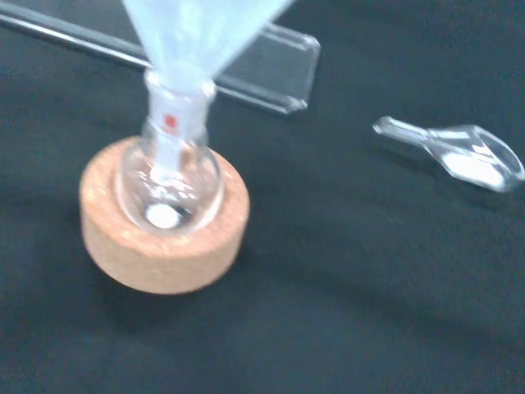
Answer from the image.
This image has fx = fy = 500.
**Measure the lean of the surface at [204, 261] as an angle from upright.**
3 deg

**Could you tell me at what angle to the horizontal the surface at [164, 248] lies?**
12 deg

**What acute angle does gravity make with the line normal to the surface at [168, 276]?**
87 deg

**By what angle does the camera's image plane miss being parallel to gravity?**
46 deg

